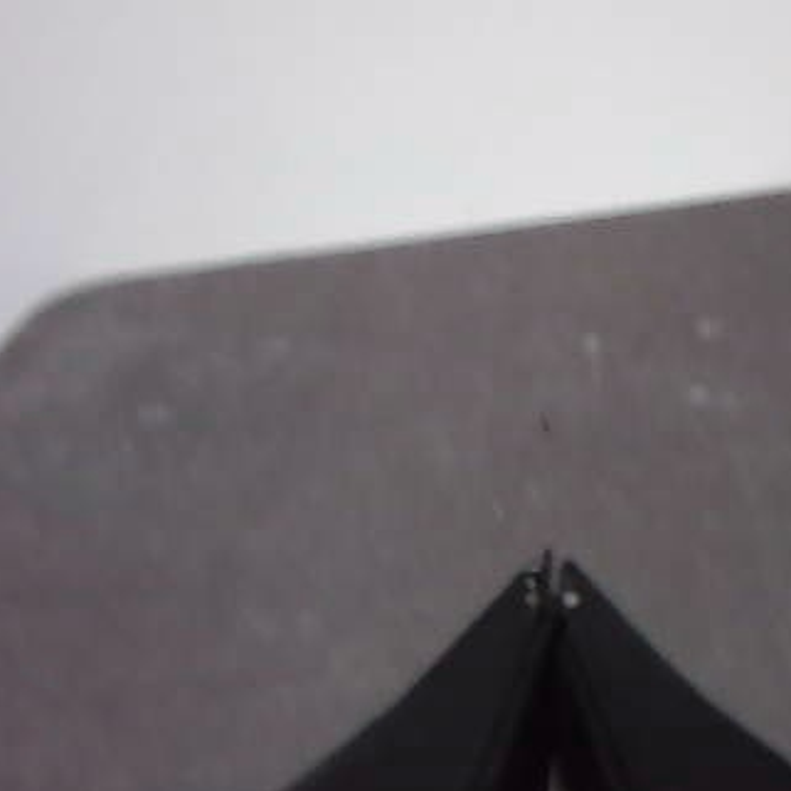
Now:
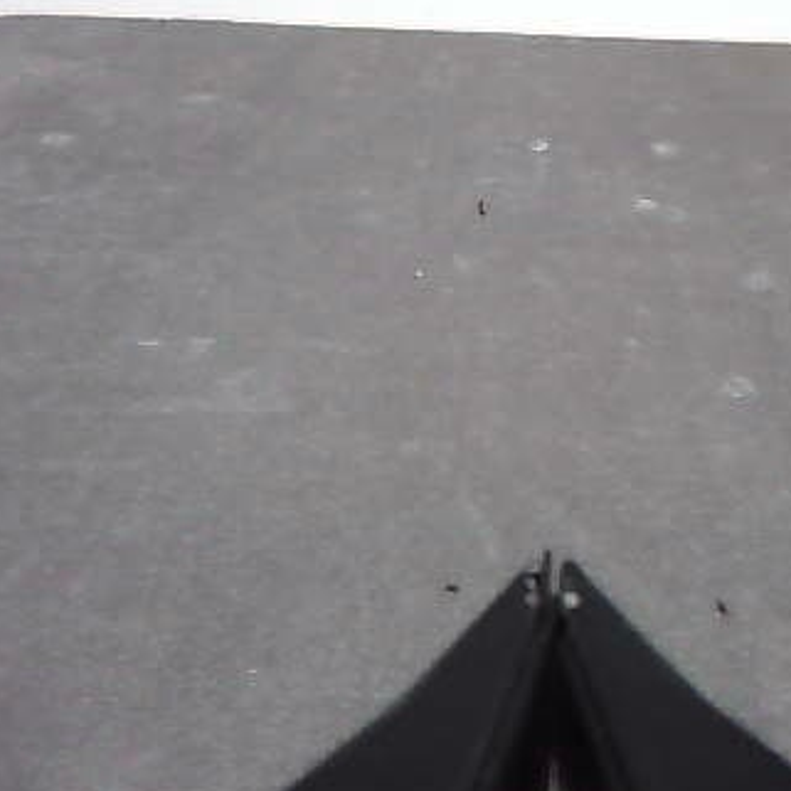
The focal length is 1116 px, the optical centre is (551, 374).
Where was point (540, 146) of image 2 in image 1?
[592, 345]
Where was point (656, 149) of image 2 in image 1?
[702, 329]
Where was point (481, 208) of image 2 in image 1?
[545, 425]
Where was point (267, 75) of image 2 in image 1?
[332, 307]
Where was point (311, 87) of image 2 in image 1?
[374, 315]
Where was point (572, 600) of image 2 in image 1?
on the gripper
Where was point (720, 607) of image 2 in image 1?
out of view
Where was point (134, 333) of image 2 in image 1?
[248, 618]
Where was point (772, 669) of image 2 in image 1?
out of view
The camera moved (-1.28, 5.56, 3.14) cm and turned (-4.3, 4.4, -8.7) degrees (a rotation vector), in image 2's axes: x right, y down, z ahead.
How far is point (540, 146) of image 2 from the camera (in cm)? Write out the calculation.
Match in image 1: (592, 345)
Lens distortion: small
With the camera's turn undone = (592, 345) rotated by (4.3, -4.4, 8.7) degrees = (517, 261)
Disparity in y = 261 - 146 = 115 px
Pixels from centre = 261 - 374 = -113 px
Depth = (focal length · move down - pixels from centre · move ahead) / disparity = (1116 · 5.56 - (-113) · 3.14) / 115 = (6204.96 - (-354.82)) / 115 = 6559.78 / 115 = 57.0 cm
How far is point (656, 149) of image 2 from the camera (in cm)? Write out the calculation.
Match in image 1: (702, 329)
Lens distortion: small
With the camera's turn undone = (702, 329) rotated by (4.3, -4.4, 8.7) degrees = (628, 263)
Disparity in y = 263 - 149 = 114 px
Pixels from centre = 263 - 374 = -111 px
Depth = (focal length · move down - pixels from centre · move ahead) / disparity = (1116 · 5.56 - (-111) · 3.14) / 114 = (6204.96 - (-348.54)) / 114 = 6553.5 / 114 = 57.5 cm
